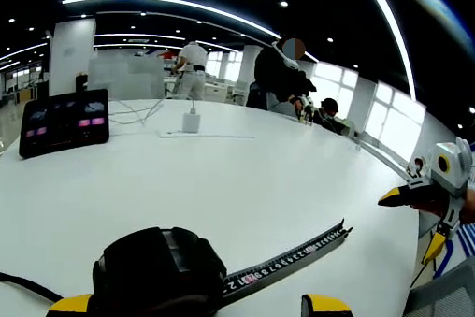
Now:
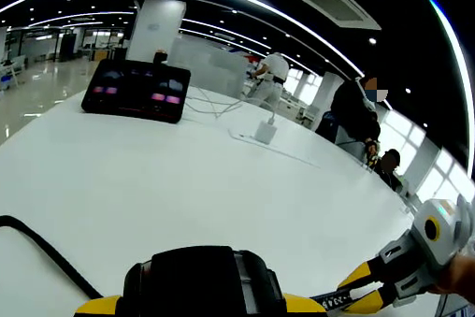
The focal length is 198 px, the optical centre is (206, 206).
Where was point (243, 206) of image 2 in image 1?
[183, 195]
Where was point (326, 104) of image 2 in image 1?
[251, 75]
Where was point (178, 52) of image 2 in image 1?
[96, 70]
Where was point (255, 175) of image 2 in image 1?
[189, 164]
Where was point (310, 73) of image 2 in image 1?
[230, 51]
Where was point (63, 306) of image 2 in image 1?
out of view
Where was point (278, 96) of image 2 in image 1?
[202, 83]
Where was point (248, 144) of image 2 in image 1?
[178, 139]
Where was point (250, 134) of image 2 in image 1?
[177, 128]
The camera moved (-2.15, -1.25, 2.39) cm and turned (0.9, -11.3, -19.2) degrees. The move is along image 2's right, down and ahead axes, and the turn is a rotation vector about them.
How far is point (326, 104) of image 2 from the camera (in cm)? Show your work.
Same point in image 1: (251, 75)
Lens distortion: too large to triangulate
Estimated depth ≈ 430.0 cm
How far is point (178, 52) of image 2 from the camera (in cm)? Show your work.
Same point in image 1: (96, 70)
Lens distortion: too large to triangulate
Estimated depth ≈ 79.1 cm
